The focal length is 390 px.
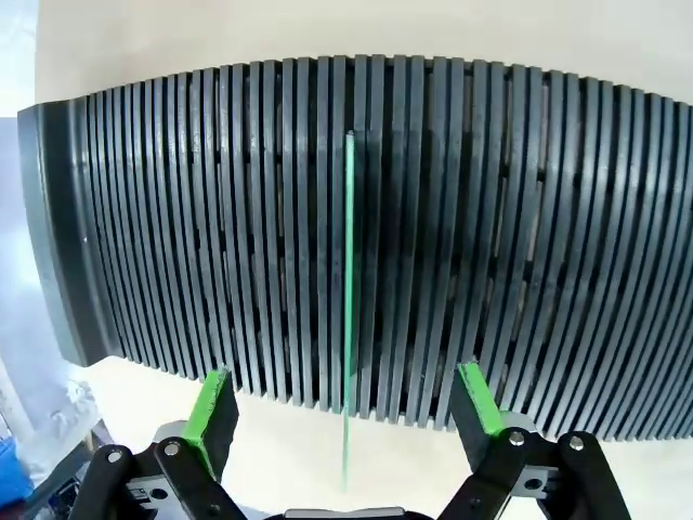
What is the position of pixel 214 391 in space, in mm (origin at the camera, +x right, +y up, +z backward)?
(-44, -42, -121)

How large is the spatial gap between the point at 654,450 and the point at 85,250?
1.254 ft

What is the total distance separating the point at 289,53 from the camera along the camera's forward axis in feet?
0.554

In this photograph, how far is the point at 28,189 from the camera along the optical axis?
18.1 centimetres

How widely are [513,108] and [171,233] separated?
170 millimetres

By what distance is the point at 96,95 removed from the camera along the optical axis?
17.5 cm

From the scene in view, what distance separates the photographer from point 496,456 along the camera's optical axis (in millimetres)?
88

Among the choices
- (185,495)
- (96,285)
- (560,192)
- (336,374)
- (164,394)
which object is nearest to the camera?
(185,495)

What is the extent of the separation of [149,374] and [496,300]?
0.802 ft

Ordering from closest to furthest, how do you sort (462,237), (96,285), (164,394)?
(462,237) < (96,285) < (164,394)

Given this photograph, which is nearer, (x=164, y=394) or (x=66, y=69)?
(x=66, y=69)

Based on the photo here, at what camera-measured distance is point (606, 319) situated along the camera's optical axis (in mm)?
150

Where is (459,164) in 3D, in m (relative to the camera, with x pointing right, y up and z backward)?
(0.045, 0.040, -0.148)

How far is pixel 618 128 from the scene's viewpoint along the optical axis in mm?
126

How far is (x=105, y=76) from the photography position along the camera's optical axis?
194 millimetres

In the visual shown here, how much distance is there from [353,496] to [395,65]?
0.266 meters

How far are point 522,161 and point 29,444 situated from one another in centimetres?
194.6

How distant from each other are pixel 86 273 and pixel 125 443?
0.201 meters

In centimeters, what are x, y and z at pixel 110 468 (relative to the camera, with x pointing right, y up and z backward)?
(-6.2, -5.4, -8.1)

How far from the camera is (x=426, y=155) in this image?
0.503ft

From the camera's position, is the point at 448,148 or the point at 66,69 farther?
the point at 66,69

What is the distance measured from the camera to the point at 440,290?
0.548ft

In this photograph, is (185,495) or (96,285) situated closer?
(185,495)
